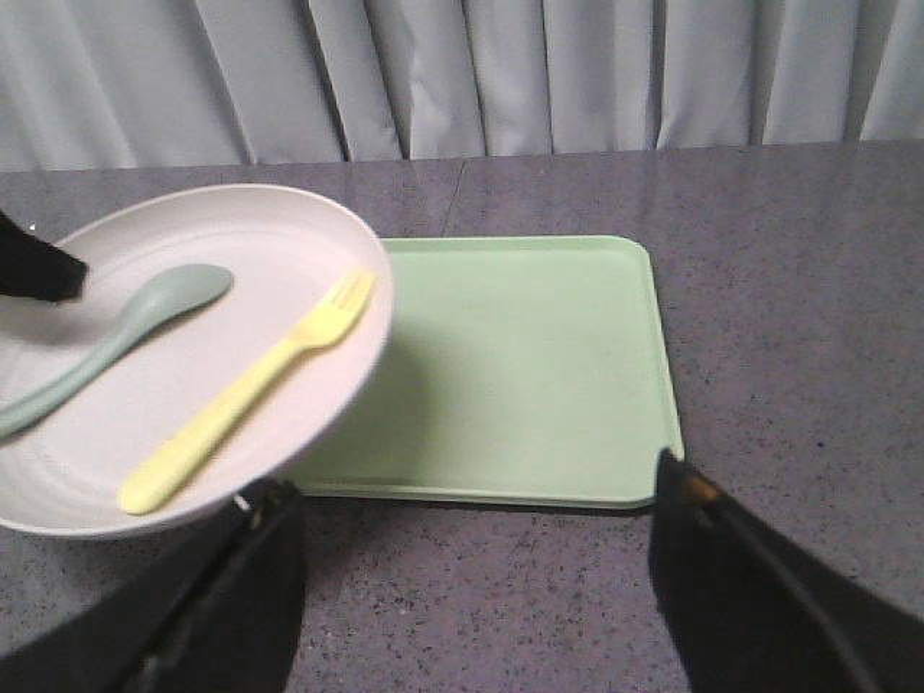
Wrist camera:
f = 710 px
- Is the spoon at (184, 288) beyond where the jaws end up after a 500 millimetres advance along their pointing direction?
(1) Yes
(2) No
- 2
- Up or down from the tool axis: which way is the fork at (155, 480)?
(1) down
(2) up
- 1
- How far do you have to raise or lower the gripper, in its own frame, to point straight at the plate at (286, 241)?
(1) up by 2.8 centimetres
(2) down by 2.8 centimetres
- 2
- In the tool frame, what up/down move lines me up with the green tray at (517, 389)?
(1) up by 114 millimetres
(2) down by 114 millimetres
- 2
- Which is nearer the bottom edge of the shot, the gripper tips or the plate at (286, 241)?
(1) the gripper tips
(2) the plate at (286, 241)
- 1
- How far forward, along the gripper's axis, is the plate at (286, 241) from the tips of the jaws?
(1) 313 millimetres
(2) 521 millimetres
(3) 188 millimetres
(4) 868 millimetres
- 1
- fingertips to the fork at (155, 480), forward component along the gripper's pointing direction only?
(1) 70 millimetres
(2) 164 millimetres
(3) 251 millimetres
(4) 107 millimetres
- 2
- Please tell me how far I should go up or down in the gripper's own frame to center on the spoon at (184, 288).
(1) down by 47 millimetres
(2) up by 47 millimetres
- 1
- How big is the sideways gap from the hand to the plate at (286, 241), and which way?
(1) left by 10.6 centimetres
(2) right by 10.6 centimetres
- 1
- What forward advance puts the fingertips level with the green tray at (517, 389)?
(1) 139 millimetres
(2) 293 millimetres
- 2
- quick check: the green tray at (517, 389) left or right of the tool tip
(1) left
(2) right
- 2
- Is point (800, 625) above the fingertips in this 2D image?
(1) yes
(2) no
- 2
